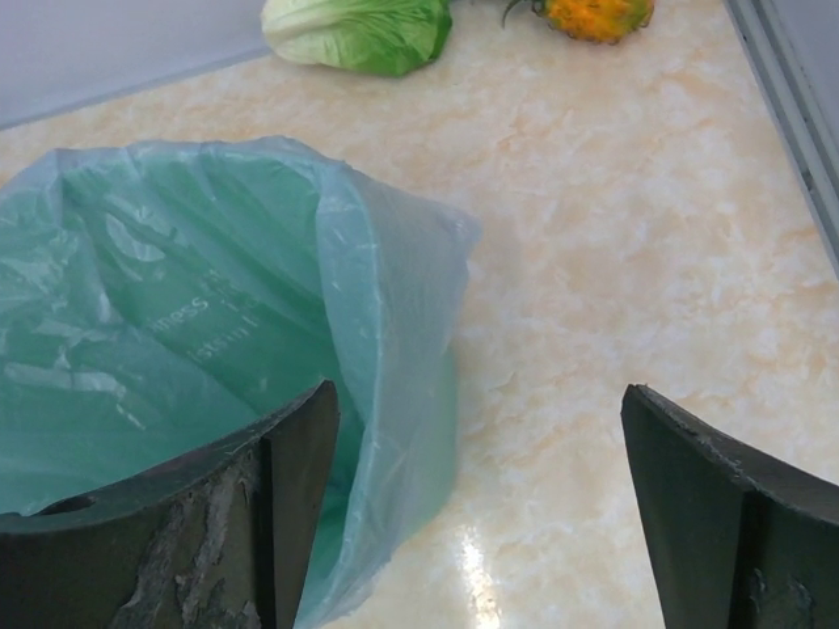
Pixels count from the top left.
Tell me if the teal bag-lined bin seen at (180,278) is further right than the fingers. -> No
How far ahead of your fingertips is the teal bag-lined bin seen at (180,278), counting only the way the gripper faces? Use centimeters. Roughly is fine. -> About 15 centimeters
